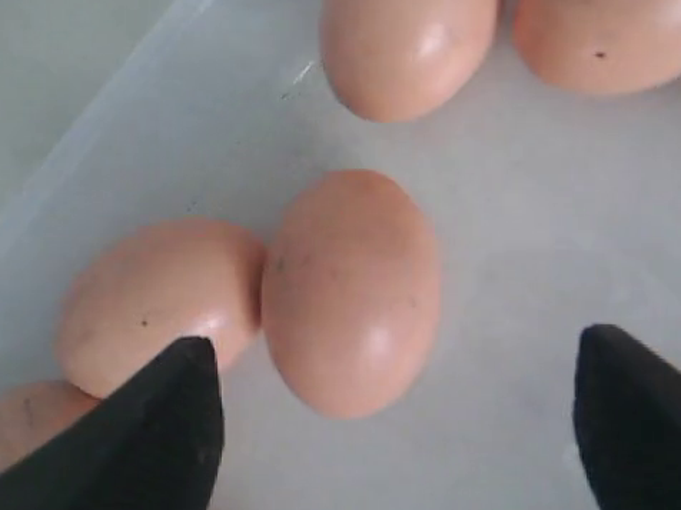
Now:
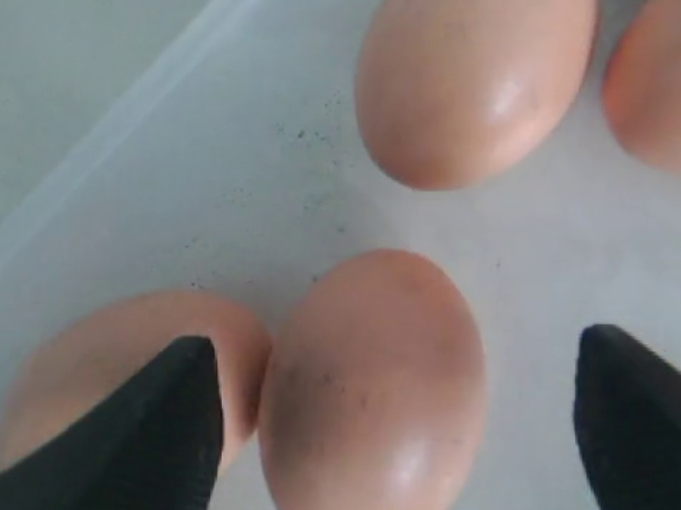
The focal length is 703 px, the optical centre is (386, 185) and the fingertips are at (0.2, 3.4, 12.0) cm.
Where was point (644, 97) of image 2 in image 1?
[538, 28]
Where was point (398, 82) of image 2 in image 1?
[349, 32]
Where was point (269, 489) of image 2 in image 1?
[276, 366]
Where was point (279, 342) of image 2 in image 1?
[273, 248]
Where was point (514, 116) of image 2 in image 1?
[441, 52]
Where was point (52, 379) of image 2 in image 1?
[96, 290]
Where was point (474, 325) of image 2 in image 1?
[425, 221]
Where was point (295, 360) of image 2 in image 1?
[284, 263]
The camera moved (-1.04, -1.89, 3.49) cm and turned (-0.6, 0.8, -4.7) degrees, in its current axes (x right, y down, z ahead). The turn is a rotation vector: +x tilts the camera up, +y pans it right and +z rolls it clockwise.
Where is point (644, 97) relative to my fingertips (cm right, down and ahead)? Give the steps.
Same point in image 1: (538, 28)
Lens distortion: small
Corrected for the turn = (538, 28) rotated by (0.6, -0.8, 4.7) degrees = (541, 33)
Shift in x = 541 − 644 = -103 px
Pixels from centre = 541 − 386 = 155 px
Depth = (focal length × move right − pixels from centre × move ahead) ÷ shift = (703 × (-1.04) − 155 × 3.49) ÷ (-103) = (-731.12 − 540.95) ÷ (-103) = -1272.07 ÷ (-103) = 12.4 cm
Right of the camera = (x − centre x) × depth ÷ focal length = (644 − 386) × 12.4 ÷ 703 = 4.6 cm
Down from the camera = (y − centre y) × depth ÷ focal length = (97 − 185) × 12.4 ÷ 703 = -1.6 cm
From the fingertips = (right, down, depth) − fingertips = (4.6, -1.6, 12.4) − (0.2, 3.4, 12.0) = (4.4, -5.0, 0.4) cm
If I closed now, would that point be between the fingertips? no
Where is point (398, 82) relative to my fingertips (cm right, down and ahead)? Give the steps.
Same point in image 1: (349, 32)
Lens distortion: small
Corrected for the turn = (349, 32) rotated by (0.6, -0.8, 4.7) degrees = (352, 21)
Shift in y = 21 − 82 = -61 px
Pixels from centre = 21 − 185 = -164 px
Depth = (focal length × move down − pixels from centre × move ahead) ÷ shift = (703 × (-1.89) − (-164) × 3.49) ÷ (-61) = (-1328.67 − (-572.36)) ÷ (-61) = -756.31 ÷ (-61) = 12.4 cm
Right of the camera = (x − centre x) × depth ÷ focal length = (398 − 386) × 12.4 ÷ 703 = 0.2 cm
Down from the camera = (y − centre y) × depth ÷ focal length = (82 − 185) × 12.4 ÷ 703 = -1.8 cm
From the fingertips = (right, down, depth) − fingertips = (0.2, -1.8, 12.4) − (0.2, 3.4, 12.0) = (0.0, -5.2, 0.4) cm
If I closed now, would that point be between the fingertips? no
